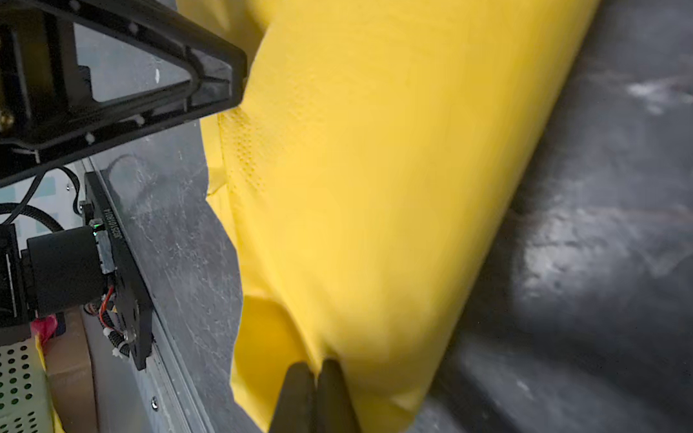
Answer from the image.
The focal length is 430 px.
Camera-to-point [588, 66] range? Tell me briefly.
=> 6.3 cm, roughly.
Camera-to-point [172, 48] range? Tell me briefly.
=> 11.7 cm, roughly.
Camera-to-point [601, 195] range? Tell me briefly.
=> 6.8 cm, roughly.
